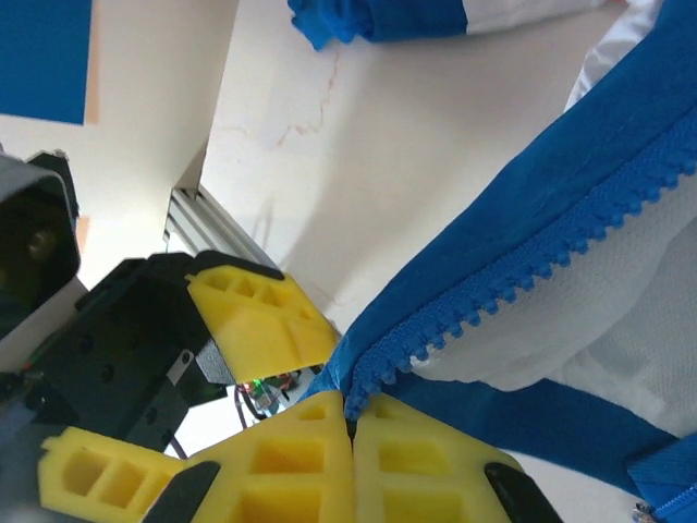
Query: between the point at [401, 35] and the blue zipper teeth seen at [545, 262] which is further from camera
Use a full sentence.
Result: Comparing the blue zipper teeth seen at [545, 262] and the point at [401, 35], the more distant object is the point at [401, 35].
